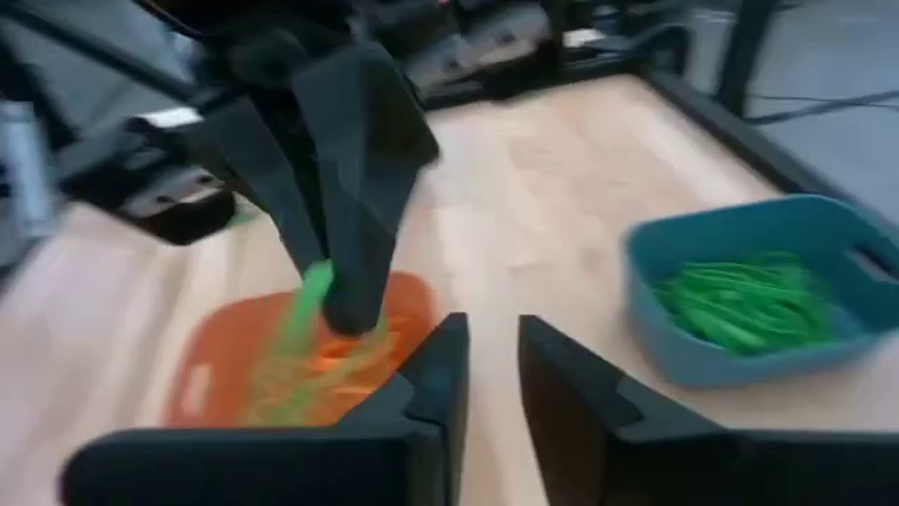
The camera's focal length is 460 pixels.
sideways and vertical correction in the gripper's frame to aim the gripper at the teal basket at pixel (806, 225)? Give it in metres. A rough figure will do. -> 0.23 m right and 0.03 m down
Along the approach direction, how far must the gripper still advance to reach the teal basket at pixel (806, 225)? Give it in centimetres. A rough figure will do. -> around 20 cm
